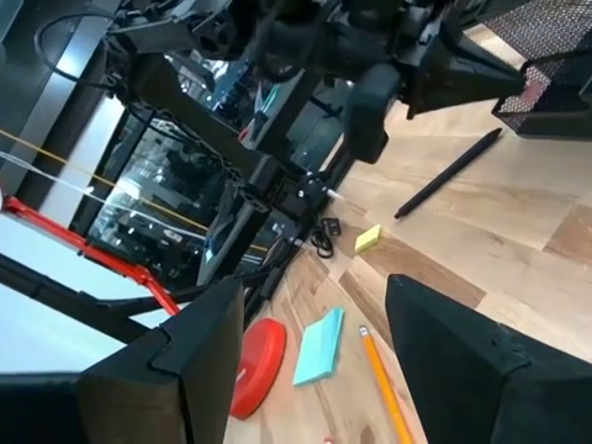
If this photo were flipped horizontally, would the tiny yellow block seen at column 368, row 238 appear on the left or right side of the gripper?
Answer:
left
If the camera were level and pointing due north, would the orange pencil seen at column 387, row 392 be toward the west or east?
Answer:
east
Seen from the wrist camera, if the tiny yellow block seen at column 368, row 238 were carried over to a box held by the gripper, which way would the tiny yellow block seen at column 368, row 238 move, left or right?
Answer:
left
